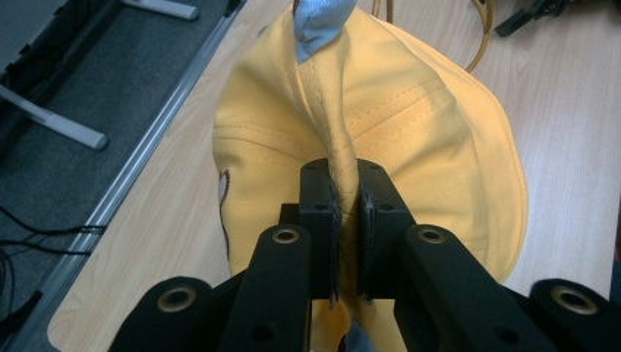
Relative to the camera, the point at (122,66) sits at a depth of 1490 mm.
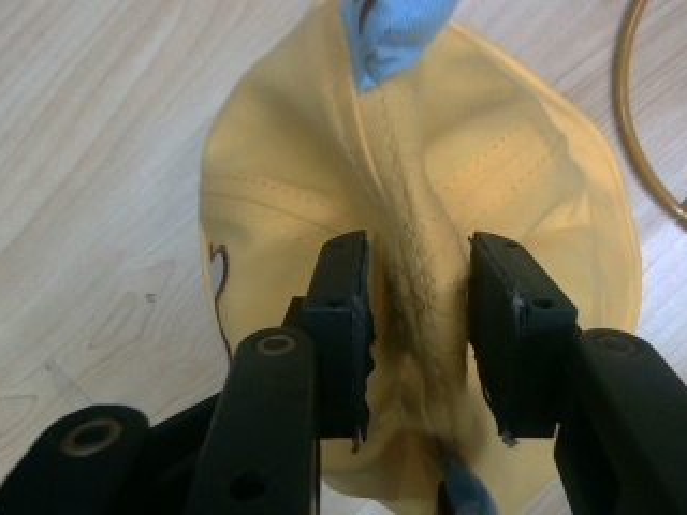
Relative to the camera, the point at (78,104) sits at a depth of 231 mm.
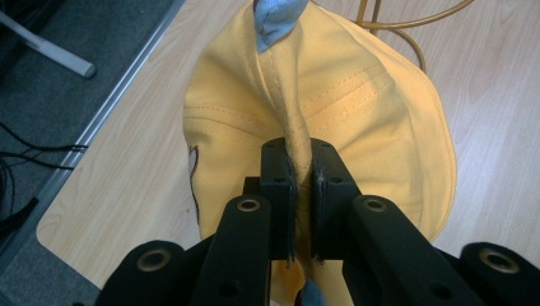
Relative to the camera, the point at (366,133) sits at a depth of 138 mm.
